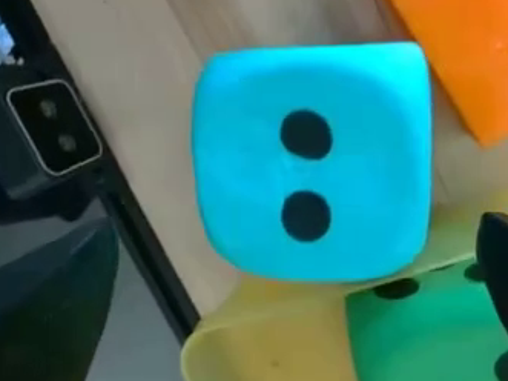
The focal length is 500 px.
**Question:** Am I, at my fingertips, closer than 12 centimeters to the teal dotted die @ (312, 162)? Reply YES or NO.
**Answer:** YES

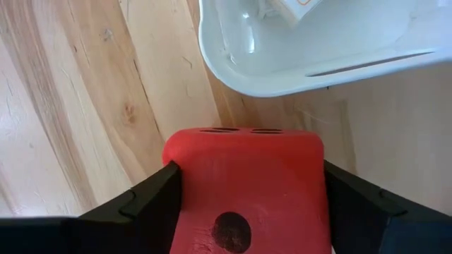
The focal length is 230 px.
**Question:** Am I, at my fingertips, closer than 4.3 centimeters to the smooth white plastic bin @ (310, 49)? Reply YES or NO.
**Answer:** NO

